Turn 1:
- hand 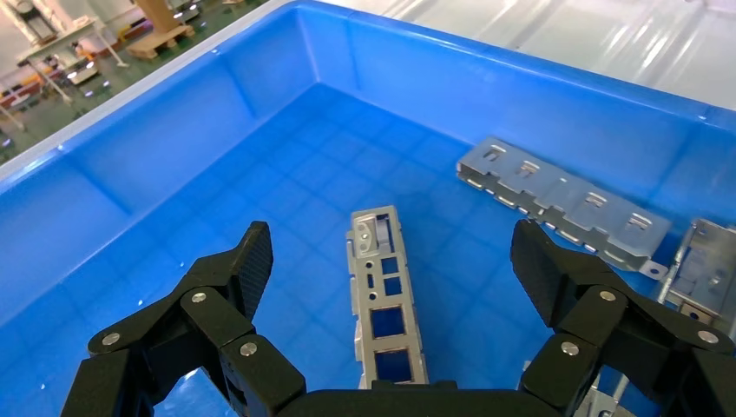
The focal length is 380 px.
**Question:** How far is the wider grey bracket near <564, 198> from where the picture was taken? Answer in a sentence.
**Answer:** That's 21.2 centimeters.

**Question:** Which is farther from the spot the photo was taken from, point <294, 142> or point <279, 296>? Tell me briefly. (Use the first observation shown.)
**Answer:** Point <294, 142>, by depth.

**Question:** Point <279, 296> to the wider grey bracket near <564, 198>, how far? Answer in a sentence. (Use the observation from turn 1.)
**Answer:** I'd say 17.2 centimeters.

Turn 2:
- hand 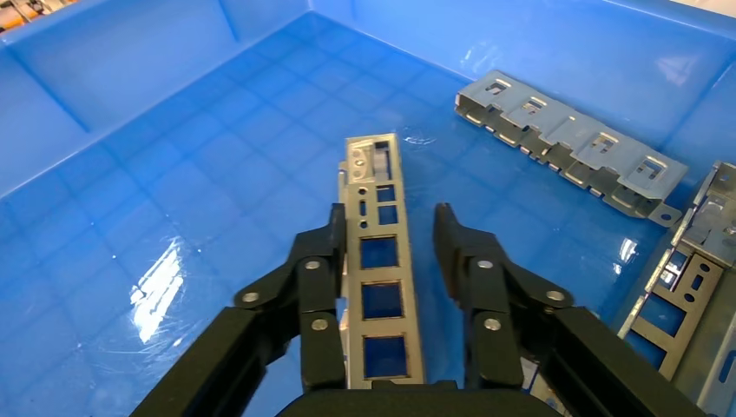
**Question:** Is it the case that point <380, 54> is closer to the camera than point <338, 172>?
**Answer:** nope

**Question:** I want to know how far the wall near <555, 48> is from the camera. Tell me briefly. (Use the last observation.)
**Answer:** Depth: 19.1 centimeters.

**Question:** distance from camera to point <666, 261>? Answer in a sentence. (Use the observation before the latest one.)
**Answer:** Point <666, 261> sits about 19.0 centimeters away.

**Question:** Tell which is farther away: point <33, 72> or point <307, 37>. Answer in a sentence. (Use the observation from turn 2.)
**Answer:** Point <307, 37> sits farther back.

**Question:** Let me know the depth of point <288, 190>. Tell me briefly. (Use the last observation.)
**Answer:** Maybe 20.7 centimeters.

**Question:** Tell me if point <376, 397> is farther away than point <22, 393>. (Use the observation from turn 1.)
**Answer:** nope

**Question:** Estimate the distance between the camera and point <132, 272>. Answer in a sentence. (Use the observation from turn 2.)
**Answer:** It's 18.8 centimeters away.

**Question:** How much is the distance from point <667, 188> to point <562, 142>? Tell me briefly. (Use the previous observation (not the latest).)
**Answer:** Best guess: 5.6 centimeters.

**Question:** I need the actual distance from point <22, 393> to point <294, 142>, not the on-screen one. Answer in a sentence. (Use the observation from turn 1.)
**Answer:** I'd say 22.5 centimeters.

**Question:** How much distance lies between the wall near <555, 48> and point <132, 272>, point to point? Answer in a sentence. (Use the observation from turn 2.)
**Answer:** I'd say 24.2 centimeters.

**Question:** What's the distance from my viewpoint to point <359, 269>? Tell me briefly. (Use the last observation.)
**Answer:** Roughly 15.1 centimeters from the viewpoint.

